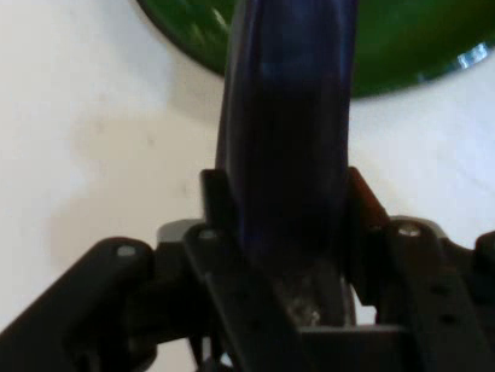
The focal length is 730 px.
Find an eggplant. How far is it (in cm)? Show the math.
Location: (283, 143)
Endpoints: (232, 23), (354, 36)
Span in the image = √((354 - 232)² + (36 - 23)²) = 123 px
True span ≈ 2.8 cm
Depth = focal length · true span / span in the image = 730 · 2.8 / 123 = 16.6 cm
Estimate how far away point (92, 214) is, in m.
0.40
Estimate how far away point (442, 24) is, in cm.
35.4
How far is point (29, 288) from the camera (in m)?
0.40
